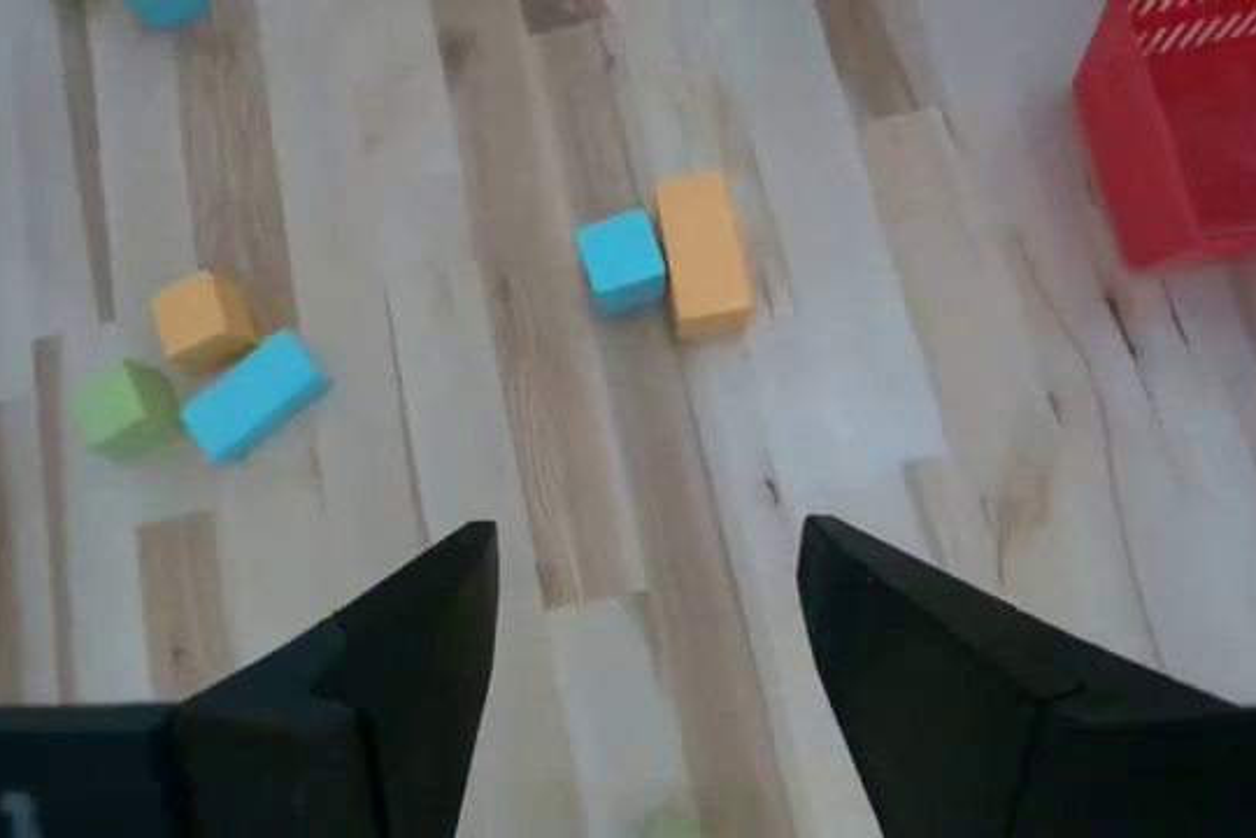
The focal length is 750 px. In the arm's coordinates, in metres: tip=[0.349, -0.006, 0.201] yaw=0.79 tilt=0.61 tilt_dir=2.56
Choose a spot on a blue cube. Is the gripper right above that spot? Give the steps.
Blue cube: at (617, 259)
Where the gripper would land: (675, 590)
Error right in the picture: about -0.019 m
Error up in the picture: about 0.129 m
Picture right, in the arm's axes = (cos(yaw), sin(yaw)) = (cos(0.79), sin(0.79)) = (0.704, 0.710)
Picture up, in the arm's axes = (-sin(yaw), cos(yaw)) = (-0.710, 0.704)
Move = error right * picture right + error up * picture up = -0.019 * (0.704, 0.710) + 0.129 * (-0.710, 0.704) = (-0.105, 0.077) m
Target = tip + move = (0.349, -0.006) + (-0.105, 0.077) = (0.244, 0.071) m
Distance to move = sqrt((-0.105)^2 + 0.077^2) = 0.130 m
Lined up (within 0.02 m)? 0.130 >= 0.02, so no
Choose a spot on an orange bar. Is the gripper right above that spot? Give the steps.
Orange bar: at (703, 252)
Where the gripper would land: (675, 590)
Error right in the picture: about 0.014 m
Error up in the picture: about 0.131 m
Picture right, in the arm's axes = (cos(yaw), sin(yaw)) = (cos(0.79), sin(0.79)) = (0.704, 0.710)
Picture up, in the arm's axes = (-sin(yaw), cos(yaw)) = (-0.710, 0.704)
Move = error right * picture right + error up * picture up = 0.014 * (0.704, 0.710) + 0.131 * (-0.710, 0.704) = (-0.083, 0.102) m
Target = tip + move = (0.349, -0.006) + (-0.083, 0.102) = (0.266, 0.096) m
Distance to move = sqrt((-0.083)^2 + 0.102^2) = 0.132 m
Lined up (within 0.02 m)? 0.132 >= 0.02, so no
